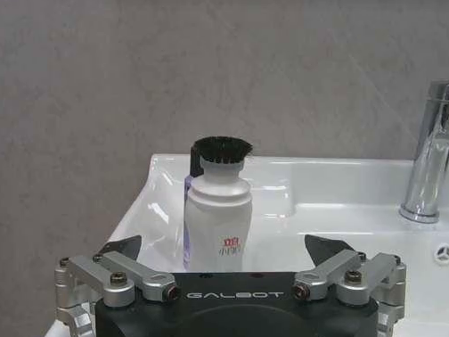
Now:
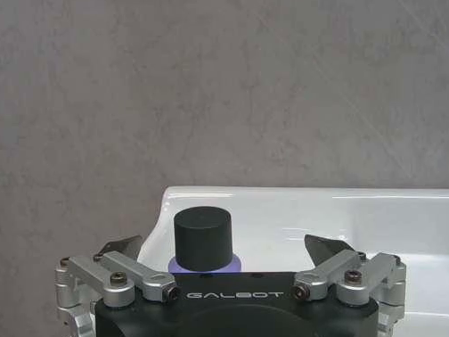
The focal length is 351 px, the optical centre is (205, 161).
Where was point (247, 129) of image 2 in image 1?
[217, 111]
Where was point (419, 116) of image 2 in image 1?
[336, 107]
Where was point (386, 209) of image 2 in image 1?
[314, 171]
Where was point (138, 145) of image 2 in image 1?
[129, 120]
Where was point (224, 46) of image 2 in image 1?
[202, 47]
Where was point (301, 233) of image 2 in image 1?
[255, 188]
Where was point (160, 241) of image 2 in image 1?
[153, 190]
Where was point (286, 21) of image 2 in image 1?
[249, 33]
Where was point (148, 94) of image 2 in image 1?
[140, 80]
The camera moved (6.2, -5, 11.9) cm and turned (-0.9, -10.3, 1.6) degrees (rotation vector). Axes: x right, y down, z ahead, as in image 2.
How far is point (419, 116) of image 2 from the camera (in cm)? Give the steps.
Match in image 1: (336, 107)
Lens distortion: small
Corrected for the turn = (336, 107) rotated by (0.9, 10.3, -1.6) degrees = (413, 91)
Shift in y = 91 − 116 = -25 px
Pixels from centre = 91 − 161 = -70 px
Depth = (focal length × move down − pixels from centre × move ahead) ÷ shift = (351 × (-5) − (-70) × 11.9) ÷ (-25) = (-1755 − (-833)) ÷ (-25) = -922 ÷ (-25) = 36.9 cm
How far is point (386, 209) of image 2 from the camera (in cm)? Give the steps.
Match in image 1: (314, 171)
Lens distortion: small
Corrected for the turn = (314, 171) rotated by (0.9, 10.3, -1.6) degrees = (388, 162)
Shift in y = 162 − 209 = -47 px
Pixels from centre = 162 − 161 = 1 px
Depth = (focal length × move down − pixels from centre × move ahead) ÷ shift = (351 × (-5) − 1 × 11.9) ÷ (-47) = (-1755 − 11.9) ÷ (-47) = -1766.9 ÷ (-47) = 37.6 cm
